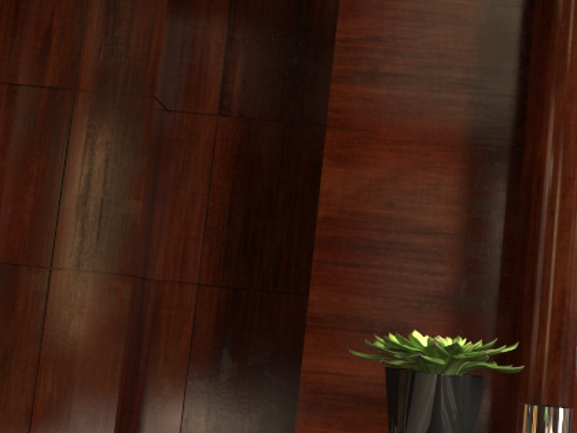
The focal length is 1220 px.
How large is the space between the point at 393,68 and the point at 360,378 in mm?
972

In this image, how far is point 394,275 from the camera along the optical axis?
3.75 metres

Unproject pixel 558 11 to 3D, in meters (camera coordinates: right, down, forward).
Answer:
(0.78, -0.59, 3.44)

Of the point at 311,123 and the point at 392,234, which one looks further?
the point at 311,123

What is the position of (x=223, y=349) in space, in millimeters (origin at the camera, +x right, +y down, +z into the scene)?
(-225, 465, 4332)

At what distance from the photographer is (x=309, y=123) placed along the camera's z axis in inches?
173

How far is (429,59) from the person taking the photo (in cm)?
381

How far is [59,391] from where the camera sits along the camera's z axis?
4121 millimetres

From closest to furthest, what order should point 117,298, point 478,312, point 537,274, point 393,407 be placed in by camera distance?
point 393,407, point 537,274, point 478,312, point 117,298

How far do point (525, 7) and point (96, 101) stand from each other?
148cm

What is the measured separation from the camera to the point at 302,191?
4362 mm

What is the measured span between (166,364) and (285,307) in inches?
17.9

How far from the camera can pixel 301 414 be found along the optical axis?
373 centimetres

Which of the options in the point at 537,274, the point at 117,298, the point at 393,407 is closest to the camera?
the point at 393,407

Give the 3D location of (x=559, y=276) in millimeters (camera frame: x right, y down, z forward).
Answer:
(751, 168, 3334)

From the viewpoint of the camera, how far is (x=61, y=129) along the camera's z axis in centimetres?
421

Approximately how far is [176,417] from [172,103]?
3.64 feet

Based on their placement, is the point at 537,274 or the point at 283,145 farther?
the point at 283,145

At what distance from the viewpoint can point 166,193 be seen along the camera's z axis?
4.40m

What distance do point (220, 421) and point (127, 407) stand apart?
323 mm

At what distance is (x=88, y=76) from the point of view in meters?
4.23

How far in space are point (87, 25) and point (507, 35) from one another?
1455 millimetres

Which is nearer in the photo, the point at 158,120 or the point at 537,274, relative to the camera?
the point at 537,274
